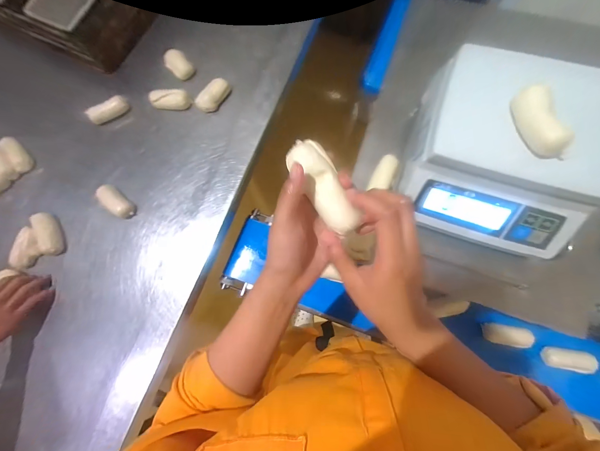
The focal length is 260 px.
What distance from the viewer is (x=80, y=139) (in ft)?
2.13

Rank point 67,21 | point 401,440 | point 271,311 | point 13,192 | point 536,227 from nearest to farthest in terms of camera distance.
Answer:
point 401,440
point 271,311
point 536,227
point 67,21
point 13,192

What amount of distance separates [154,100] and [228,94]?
17.0 centimetres

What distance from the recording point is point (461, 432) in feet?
0.64

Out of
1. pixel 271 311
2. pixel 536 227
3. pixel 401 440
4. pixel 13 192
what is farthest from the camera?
pixel 13 192

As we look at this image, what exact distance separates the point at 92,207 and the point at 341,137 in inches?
42.05

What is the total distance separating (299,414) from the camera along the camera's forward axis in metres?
0.21

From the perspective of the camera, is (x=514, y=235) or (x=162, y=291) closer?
(x=514, y=235)

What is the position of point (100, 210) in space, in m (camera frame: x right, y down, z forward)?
(-0.425, -0.033, 0.561)

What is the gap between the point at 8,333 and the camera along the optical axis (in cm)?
55.4

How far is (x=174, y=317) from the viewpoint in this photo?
21.95 inches

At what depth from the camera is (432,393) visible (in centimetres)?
23.1

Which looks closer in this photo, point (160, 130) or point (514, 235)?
point (514, 235)

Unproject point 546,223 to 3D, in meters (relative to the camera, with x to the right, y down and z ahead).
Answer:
(0.360, -0.002, 0.384)

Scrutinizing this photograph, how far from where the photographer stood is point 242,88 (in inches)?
24.43

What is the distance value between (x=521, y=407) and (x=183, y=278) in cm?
57.4

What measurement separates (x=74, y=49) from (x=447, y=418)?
93.0 centimetres

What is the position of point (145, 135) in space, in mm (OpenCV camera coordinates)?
(-383, -223, 652)

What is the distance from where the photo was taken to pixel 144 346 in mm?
548

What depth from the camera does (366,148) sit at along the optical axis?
1.591 feet

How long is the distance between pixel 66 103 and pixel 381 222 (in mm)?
821

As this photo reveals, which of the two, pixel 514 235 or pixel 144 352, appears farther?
pixel 144 352

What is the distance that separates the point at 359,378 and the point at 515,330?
1.807ft
